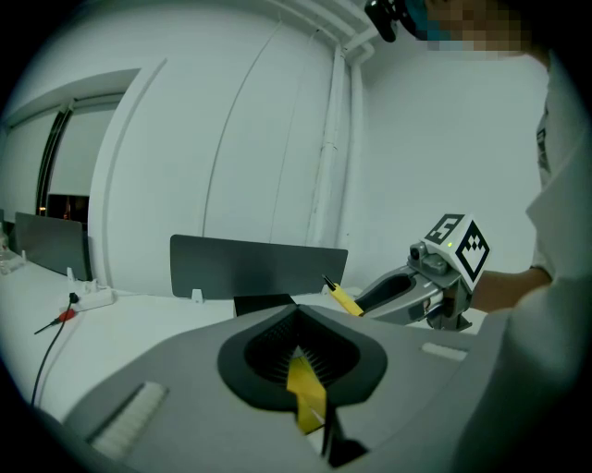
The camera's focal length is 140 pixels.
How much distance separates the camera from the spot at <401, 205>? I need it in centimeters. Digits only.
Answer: 70.3
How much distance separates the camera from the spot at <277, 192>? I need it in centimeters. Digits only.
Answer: 65.1
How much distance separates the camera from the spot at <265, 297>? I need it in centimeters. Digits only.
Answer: 45.5
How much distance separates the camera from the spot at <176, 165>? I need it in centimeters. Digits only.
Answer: 42.5
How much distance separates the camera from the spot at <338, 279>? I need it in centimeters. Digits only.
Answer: 75.8
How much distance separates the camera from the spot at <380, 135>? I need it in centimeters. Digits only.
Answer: 80.8
